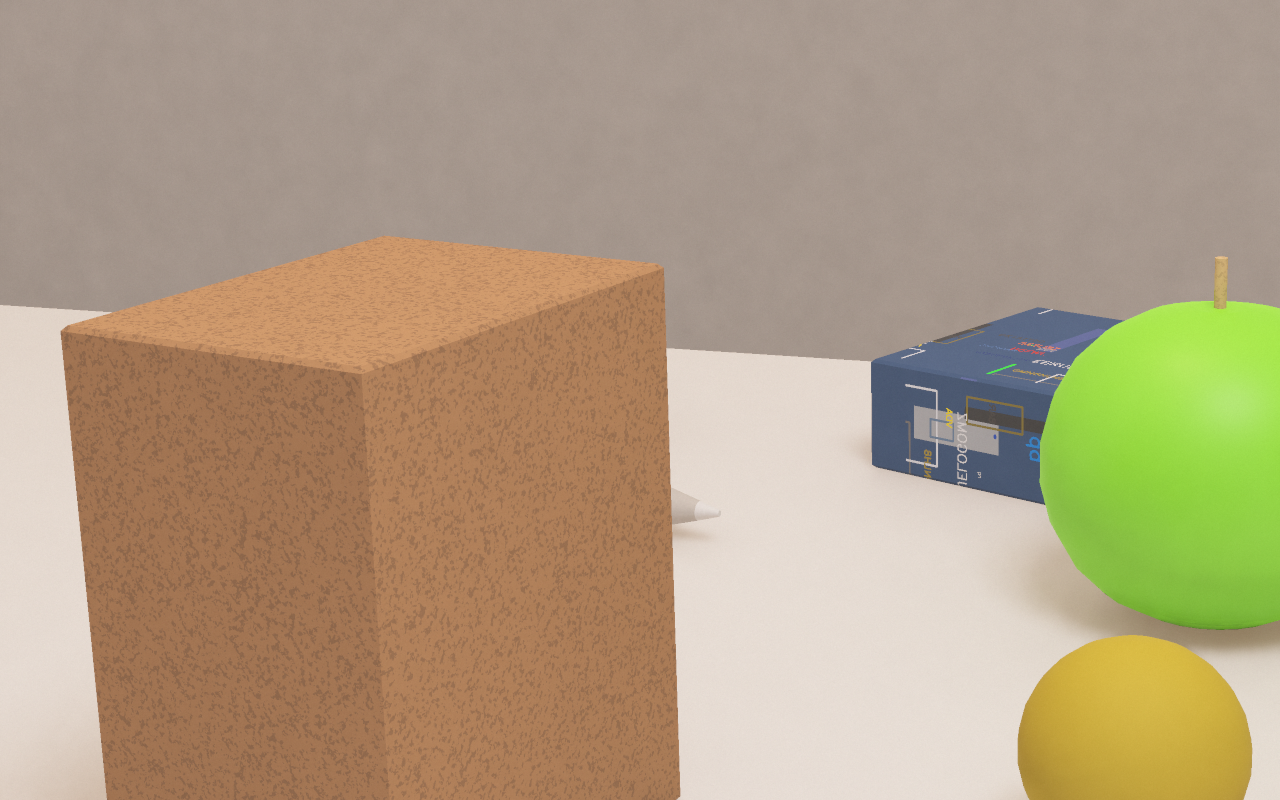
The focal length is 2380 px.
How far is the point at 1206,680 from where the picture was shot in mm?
373

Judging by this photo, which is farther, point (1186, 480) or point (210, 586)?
point (1186, 480)

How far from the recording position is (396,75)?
3.959m

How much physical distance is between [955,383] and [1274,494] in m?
0.137

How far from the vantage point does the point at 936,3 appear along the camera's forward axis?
11.627 feet

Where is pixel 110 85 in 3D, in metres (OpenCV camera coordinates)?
(-0.934, -0.555, 4.206)

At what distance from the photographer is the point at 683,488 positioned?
1.940 ft

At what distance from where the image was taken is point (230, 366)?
0.342 metres

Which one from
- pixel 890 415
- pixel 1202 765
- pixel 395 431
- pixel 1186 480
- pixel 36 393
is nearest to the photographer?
pixel 395 431

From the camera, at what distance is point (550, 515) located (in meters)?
0.371

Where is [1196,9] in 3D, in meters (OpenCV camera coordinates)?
(0.791, -0.555, 3.388)

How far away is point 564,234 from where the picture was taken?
3903 millimetres

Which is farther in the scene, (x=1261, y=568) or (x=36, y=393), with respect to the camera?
(x=36, y=393)

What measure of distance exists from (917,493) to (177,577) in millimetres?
261

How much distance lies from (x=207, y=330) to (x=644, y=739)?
106 mm

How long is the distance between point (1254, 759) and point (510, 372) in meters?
0.160

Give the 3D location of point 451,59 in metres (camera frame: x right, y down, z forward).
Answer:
(-0.309, -0.558, 3.909)

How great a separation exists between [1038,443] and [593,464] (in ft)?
0.695

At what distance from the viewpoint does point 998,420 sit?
1.877 feet

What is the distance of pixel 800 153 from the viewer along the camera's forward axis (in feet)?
12.121

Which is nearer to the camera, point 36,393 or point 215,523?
point 215,523

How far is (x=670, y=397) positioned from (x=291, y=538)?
0.338m

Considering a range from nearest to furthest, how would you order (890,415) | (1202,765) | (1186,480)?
(1202,765)
(1186,480)
(890,415)
